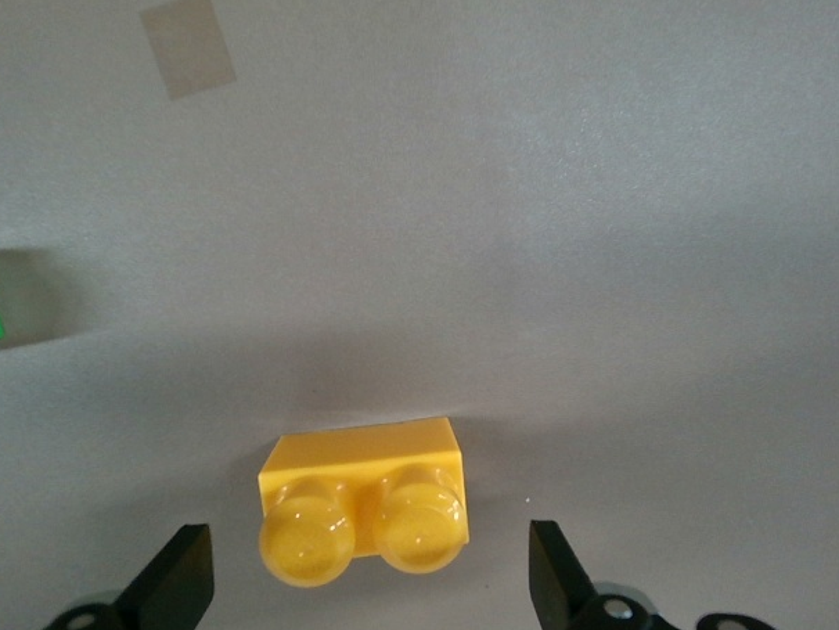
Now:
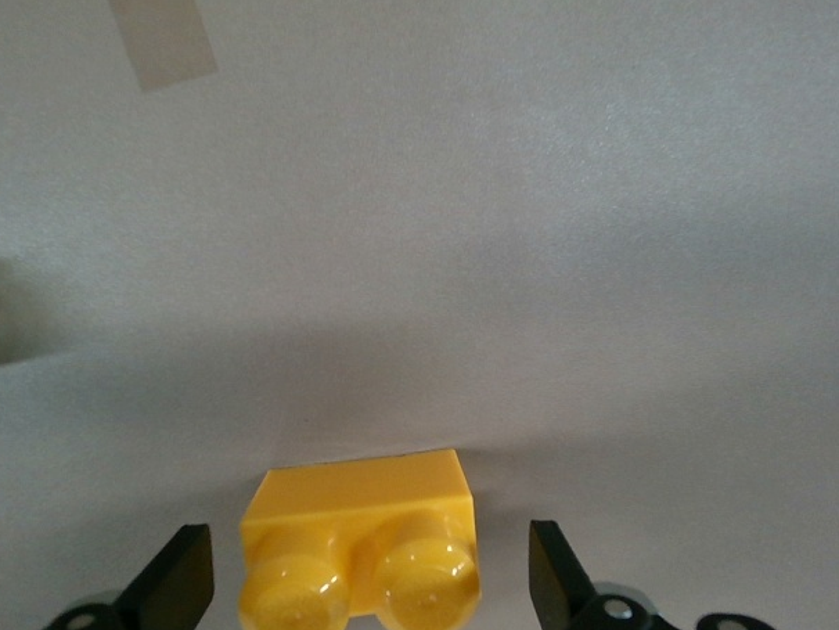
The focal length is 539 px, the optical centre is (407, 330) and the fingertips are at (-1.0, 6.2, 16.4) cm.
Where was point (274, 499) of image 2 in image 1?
[288, 456]
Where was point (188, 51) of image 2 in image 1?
[211, 63]
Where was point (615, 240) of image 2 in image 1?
[591, 230]
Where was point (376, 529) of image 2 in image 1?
[377, 480]
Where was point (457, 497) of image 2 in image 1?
[448, 453]
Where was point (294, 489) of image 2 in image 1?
[305, 449]
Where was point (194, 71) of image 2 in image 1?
[216, 80]
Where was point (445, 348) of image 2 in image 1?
[438, 326]
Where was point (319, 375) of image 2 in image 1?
[326, 351]
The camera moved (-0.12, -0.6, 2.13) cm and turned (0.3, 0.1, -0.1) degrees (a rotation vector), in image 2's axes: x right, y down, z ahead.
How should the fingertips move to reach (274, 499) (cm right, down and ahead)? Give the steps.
Same point in image 1: (288, 456)
Lens distortion: small
Corrected for the turn = (288, 456) rotated by (-0.3, -0.1, 0.1) degrees = (287, 459)
Disparity in y = 459 - 499 = -40 px
Pixels from centre = 459 - 330 = 129 px
Depth = (focal length * move down - pixels from centre * move ahead) / disparity = (539 * (-0.6) - 129 * 2.13) / (-40) = (-323.4 - 274.77) / (-40) = -598.17 / (-40) = 15.0 cm
Right of the camera = (x - centre x) * depth / focal length = (274 - 407) * 15.0 / 539 = -3.7 cm
Down from the camera = (y - centre y) * depth / focal length = (499 - 330) * 15.0 / 539 = 4.7 cm
Offset = (right, down, depth) - fingertips = (-3.7, 4.7, 15.0) - (-1.0, 6.2, 16.4) = (-2.7, -1.5, -1.4) cm
Between the fingers? maybe
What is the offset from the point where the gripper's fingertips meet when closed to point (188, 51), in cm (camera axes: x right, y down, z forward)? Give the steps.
Same point in image 1: (211, 63)
Lens distortion: small
Corrected for the turn = (211, 63) rotated by (-0.3, -0.1, 0.1) degrees = (211, 66)
Disparity in x = 211 - 188 = 23 px
Pixels from centre = 211 - 407 = -196 px
Depth = (focal length * move right - pixels from centre * move ahead) / disparity = (539 * (-0.12) - (-196) * 2.13) / 23 = (-64.68 - (-417.48)) / 23 = 352.8 / 23 = 15.3 cm
Right of the camera = (x - centre x) * depth / focal length = (188 - 407) * 15.3 / 539 = -6.2 cm
Down from the camera = (y - centre y) * depth / focal length = (51 - 330) * 15.3 / 539 = -7.9 cm
Offset = (right, down, depth) - fingertips = (-6.2, -7.9, 15.3) - (-1.0, 6.2, 16.4) = (-5.2, -14.1, -1.1) cm
Between the fingers? no
